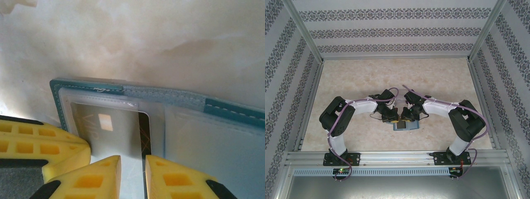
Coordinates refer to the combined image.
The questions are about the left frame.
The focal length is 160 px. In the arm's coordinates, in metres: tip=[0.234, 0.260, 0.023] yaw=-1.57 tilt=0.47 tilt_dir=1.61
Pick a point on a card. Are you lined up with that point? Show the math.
Card: pixel (144, 132)
Going straight down, the gripper lands at: (145, 143)
Error right in the image ≈ -0.001 m
Error up in the image ≈ 0.008 m
Image right, in the arm's axes = (cos(yaw), sin(yaw)) = (cos(-1.57), sin(-1.57)) = (0.001, -1.000)
Image up, in the arm's axes = (-sin(yaw), cos(yaw)) = (1.000, 0.001)
Move = error right × image right + error up × image up = -0.001 × (0.001, -1.000) + 0.008 × (1.000, 0.001) = (0.008, 0.001) m
New position = tip + move = (0.234, 0.260) + (0.008, 0.001) = (0.242, 0.261) m
Length of the move = √(0.008² + 0.001²) = 0.008 m
Lined up (within 0.02 m)? 0.008 < 0.02, so yes
